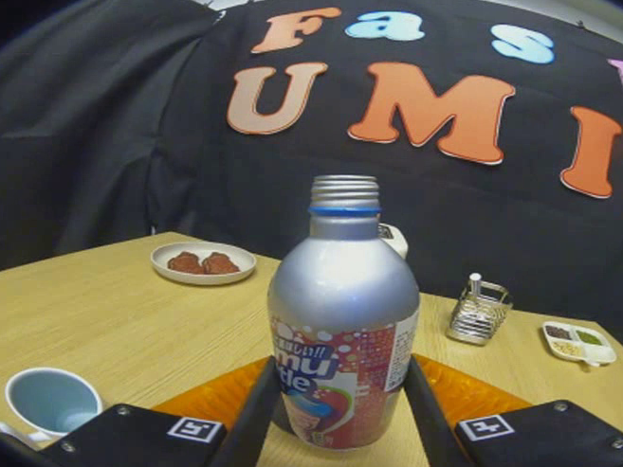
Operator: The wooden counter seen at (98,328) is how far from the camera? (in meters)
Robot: Estimated at 0.287m.
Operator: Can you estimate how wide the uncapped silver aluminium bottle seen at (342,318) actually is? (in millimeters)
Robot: 60mm
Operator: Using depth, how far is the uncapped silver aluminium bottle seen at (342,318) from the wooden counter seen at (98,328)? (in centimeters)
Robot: That's roughly 36.4cm.
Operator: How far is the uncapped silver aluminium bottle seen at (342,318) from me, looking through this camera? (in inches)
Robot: Somewhere near 4.2in.
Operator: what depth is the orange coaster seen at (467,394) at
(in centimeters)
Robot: About 10.0cm.
